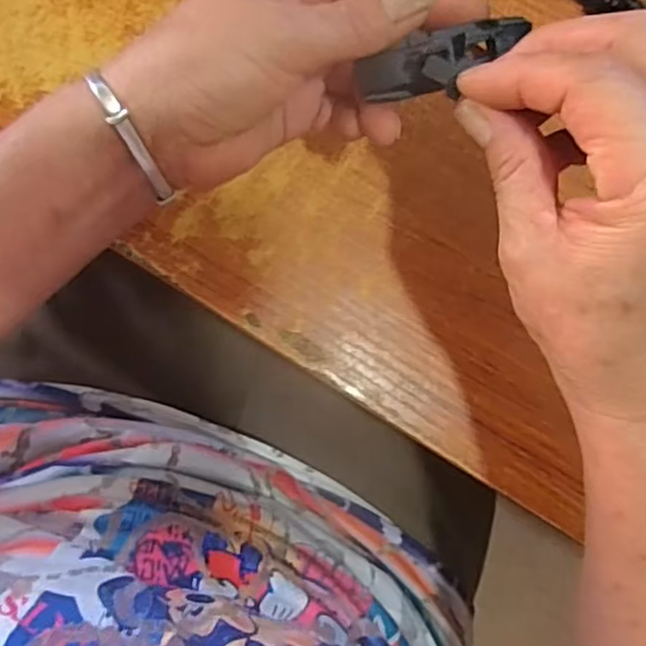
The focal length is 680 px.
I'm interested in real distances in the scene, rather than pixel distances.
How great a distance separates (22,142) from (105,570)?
0.157 metres

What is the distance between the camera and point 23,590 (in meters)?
0.224

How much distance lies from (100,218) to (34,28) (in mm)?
130

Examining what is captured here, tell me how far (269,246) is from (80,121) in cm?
11.9

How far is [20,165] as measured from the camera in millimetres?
238

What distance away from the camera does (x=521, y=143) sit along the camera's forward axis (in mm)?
230

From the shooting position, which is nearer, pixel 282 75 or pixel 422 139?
pixel 282 75

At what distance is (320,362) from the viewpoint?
336 millimetres

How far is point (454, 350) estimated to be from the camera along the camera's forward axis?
0.346 m

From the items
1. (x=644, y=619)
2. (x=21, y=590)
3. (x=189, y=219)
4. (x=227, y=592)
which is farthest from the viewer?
(x=189, y=219)

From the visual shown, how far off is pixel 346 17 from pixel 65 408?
0.273m

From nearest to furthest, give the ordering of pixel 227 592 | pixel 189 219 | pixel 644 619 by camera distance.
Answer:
pixel 644 619 → pixel 227 592 → pixel 189 219

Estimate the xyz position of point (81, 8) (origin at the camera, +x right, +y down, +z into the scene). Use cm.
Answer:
(-11.9, -15.5, 32.2)

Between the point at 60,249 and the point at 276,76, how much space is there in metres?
0.107

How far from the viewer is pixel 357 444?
1.479 ft

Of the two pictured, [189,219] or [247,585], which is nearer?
[247,585]

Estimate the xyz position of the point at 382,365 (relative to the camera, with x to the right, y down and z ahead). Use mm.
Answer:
(29, 20, 340)

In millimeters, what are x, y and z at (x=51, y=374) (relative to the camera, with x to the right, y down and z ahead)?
(-162, 29, 400)

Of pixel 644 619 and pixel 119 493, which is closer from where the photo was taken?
pixel 644 619

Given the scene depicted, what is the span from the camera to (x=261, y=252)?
334 mm

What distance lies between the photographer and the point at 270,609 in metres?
0.292

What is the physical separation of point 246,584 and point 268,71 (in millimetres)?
210

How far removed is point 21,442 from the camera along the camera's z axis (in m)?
0.372
